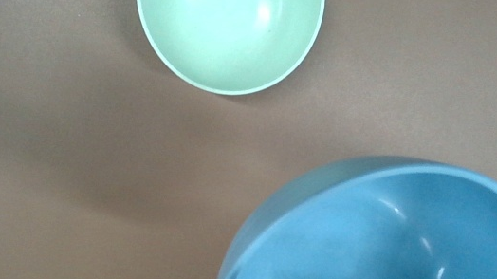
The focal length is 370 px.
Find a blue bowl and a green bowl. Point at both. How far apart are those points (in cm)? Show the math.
Blue bowl: at (398, 261), depth ≈ 18.6 cm
Green bowl: at (231, 17), depth ≈ 30.6 cm
Difference in the image plane ≈ 19.8 cm
Depth difference = 30.6 - 18.6 = 12.0 cm
Distance = √(difference in the image plane² + depth difference²) = √(19.8² + 12.0²) = 23.2 cm
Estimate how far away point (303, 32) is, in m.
0.284
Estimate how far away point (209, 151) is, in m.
0.350
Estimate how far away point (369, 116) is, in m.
0.360
